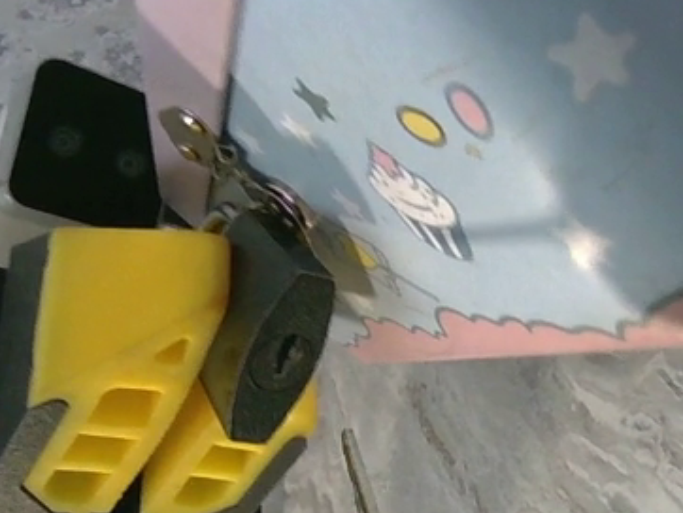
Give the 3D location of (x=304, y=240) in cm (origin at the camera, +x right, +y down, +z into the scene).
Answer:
(-0.6, -0.3, 12.5)

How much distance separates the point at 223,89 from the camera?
105 millimetres

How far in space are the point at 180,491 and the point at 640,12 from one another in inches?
5.24

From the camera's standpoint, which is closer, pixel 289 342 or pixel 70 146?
pixel 289 342

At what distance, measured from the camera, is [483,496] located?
0.972 feet

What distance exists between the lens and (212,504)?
0.16 m

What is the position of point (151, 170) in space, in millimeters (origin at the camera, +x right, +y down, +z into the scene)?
(-54, -24, 217)

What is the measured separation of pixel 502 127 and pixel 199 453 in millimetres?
103

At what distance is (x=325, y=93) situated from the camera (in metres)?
0.09

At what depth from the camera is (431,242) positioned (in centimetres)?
9.1

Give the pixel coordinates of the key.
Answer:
[361,500]

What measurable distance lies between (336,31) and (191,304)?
6.6 cm

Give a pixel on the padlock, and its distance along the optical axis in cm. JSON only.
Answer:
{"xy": [266, 346], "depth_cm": 11.8}

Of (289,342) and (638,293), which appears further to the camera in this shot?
(289,342)

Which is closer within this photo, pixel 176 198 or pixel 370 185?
pixel 370 185

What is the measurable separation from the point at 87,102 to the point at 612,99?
17.6cm

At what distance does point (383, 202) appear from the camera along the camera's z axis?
0.09 meters

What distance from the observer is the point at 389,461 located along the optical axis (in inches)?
16.07

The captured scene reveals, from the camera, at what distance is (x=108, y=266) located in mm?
133
